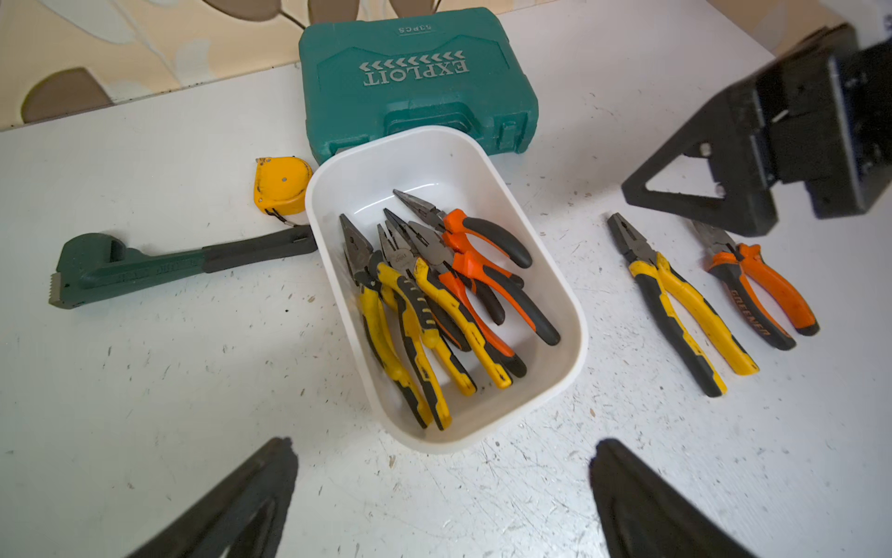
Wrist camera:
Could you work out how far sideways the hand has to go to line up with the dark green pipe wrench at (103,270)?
299 millimeters left
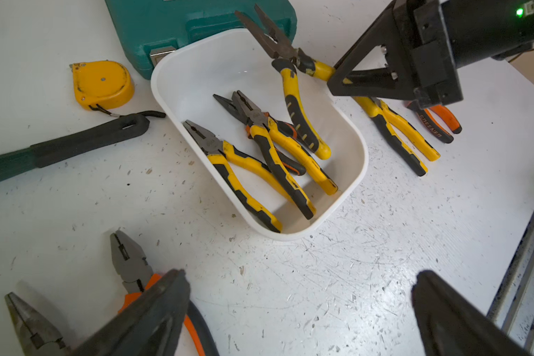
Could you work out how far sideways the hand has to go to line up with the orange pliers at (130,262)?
161 millimeters left
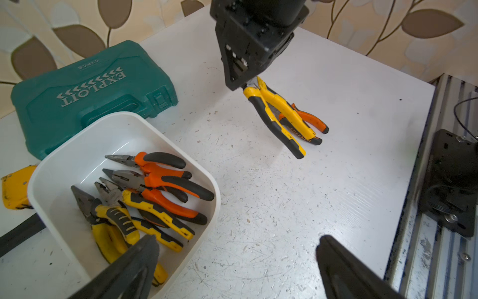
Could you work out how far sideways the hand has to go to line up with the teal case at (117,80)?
236 millimeters left
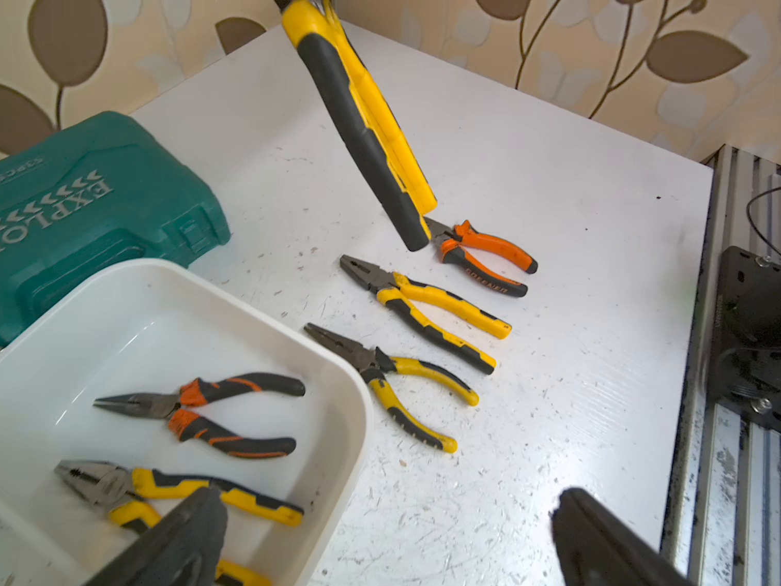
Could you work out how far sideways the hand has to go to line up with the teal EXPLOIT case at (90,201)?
269 millimeters left
